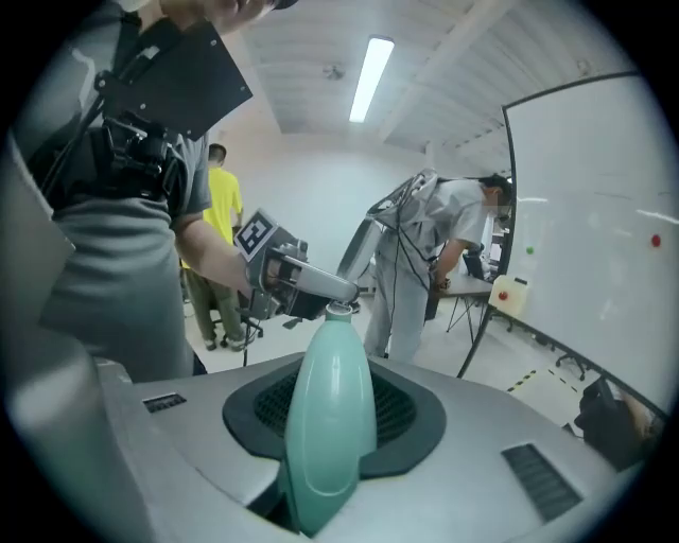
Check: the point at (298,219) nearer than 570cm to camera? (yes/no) yes
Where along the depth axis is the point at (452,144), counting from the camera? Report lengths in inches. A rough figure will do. Around 91in.
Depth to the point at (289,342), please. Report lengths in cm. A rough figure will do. Around 163cm.
